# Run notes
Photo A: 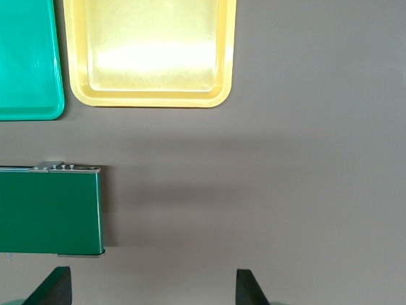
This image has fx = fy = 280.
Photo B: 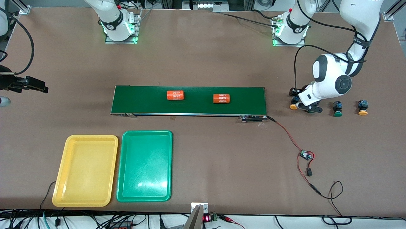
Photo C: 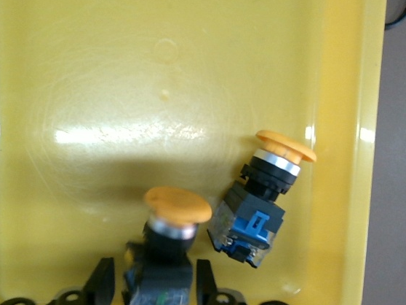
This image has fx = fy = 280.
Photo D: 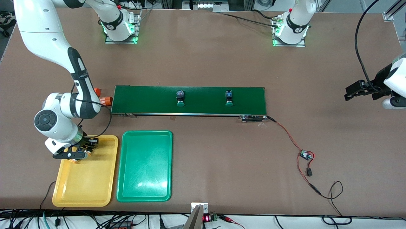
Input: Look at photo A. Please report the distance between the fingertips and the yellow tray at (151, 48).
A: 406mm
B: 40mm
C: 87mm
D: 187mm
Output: A
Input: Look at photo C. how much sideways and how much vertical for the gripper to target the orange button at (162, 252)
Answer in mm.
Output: Right: 4mm and up: 17mm.
